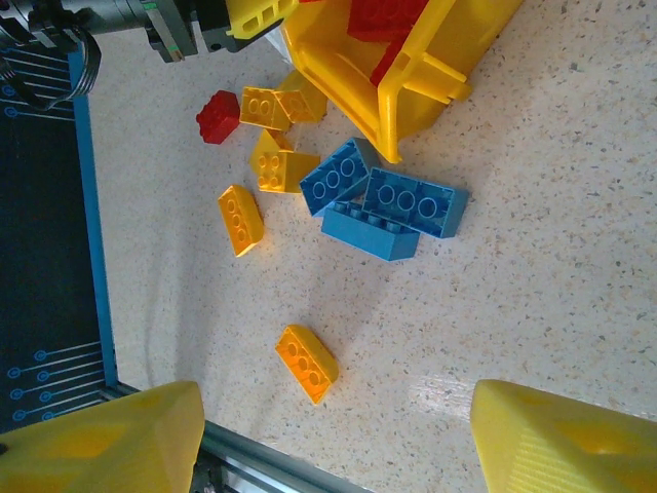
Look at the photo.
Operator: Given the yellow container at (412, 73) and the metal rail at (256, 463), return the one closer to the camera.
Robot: The yellow container.
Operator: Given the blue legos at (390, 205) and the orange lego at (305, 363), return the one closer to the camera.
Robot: The blue legos.
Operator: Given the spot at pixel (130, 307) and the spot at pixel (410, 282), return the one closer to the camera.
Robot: The spot at pixel (410, 282).
